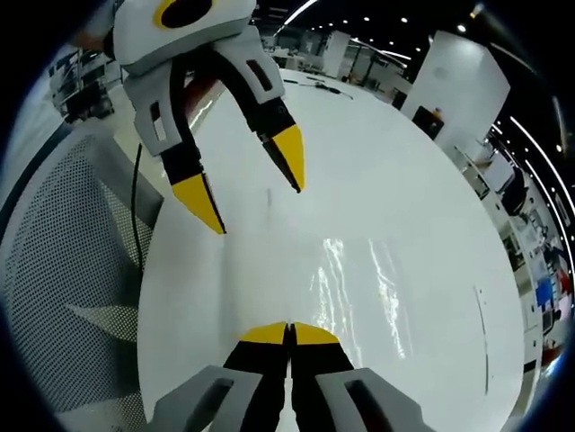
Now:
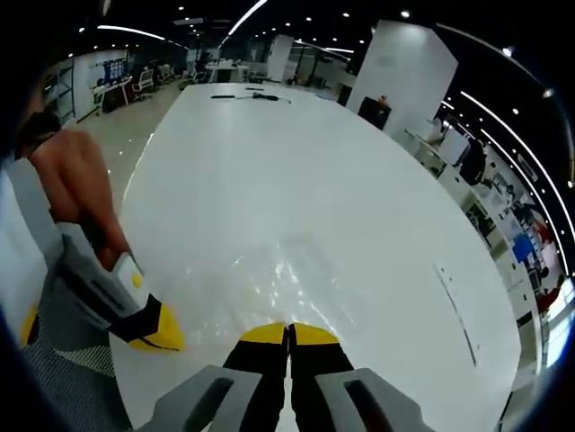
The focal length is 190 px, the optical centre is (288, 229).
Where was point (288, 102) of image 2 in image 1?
[349, 97]
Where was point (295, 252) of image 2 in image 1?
[364, 243]
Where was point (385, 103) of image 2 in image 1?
[439, 116]
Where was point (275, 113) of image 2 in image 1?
[335, 106]
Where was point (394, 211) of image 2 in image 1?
[447, 224]
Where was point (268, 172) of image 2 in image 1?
[338, 159]
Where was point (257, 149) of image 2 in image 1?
[326, 136]
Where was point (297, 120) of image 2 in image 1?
[360, 116]
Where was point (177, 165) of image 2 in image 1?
[244, 134]
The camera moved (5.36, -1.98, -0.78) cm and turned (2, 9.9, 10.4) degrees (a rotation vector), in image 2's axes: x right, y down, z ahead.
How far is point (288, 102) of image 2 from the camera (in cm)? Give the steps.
Match in image 1: (349, 97)
Lens distortion: too large to triangulate
Depth ~ 88.8 cm
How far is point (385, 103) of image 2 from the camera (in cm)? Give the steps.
Match in image 1: (439, 116)
Lens distortion: too large to triangulate
Depth ~ 176.7 cm
